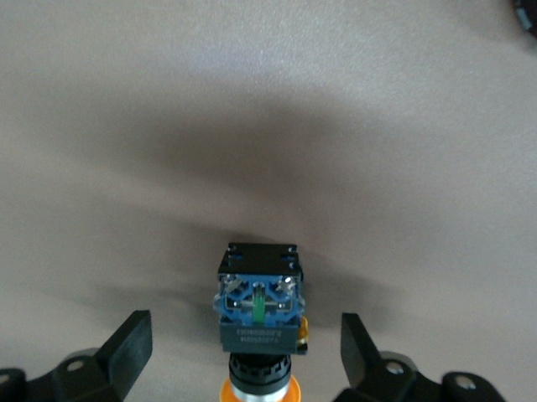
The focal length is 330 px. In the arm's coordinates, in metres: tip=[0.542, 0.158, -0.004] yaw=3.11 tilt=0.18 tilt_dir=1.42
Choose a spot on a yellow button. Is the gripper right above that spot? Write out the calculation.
Yellow button: pixel (258, 322)
Spot straight below the gripper: (249, 320)
Offset right in the image ≈ 0.006 m
Offset up in the image ≈ 0.020 m
Image right, in the arm's axes = (cos(yaw), sin(yaw)) = (cos(3.11), sin(3.11)) = (-1.000, 0.032)
Image up, in the arm's axes = (-sin(yaw), cos(yaw)) = (-0.032, -1.000)
Move = offset right × image right + offset up × image up = 0.006 × (-1.000, 0.032) + 0.020 × (-0.032, -1.000) = (-0.007, -0.020) m
Target = tip + move = (0.542, 0.158) + (-0.007, -0.020) = (0.535, 0.138) m
Length of the move = √((-0.007)² + (-0.020)²) = 0.021 m
Lined up (within 0.02 m)? 0.021 ≥ 0.02, so no
